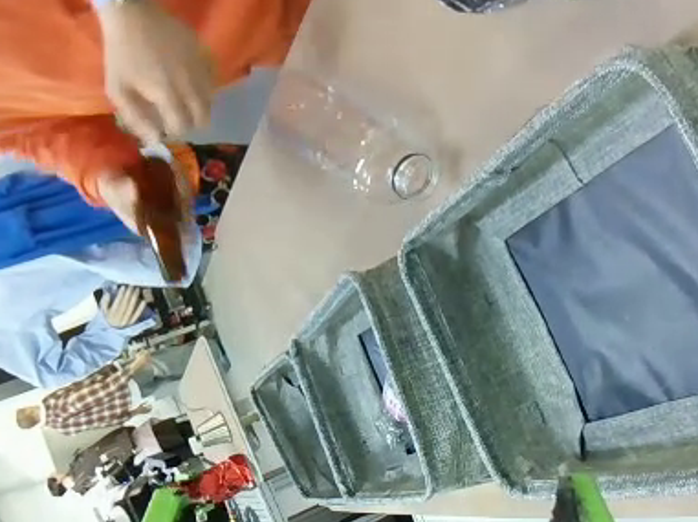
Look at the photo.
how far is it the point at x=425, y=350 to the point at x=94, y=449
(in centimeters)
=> 492.8 centimeters
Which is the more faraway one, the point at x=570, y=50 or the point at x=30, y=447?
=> The point at x=30, y=447
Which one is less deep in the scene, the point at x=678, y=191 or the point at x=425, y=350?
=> The point at x=678, y=191
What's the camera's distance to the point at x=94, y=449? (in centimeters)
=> 481.5 centimeters
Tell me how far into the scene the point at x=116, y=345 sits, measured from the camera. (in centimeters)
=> 144.6 centimeters
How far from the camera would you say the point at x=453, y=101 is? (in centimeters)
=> 54.4 centimeters
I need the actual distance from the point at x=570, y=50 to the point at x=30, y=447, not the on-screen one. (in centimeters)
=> 571.4 centimeters
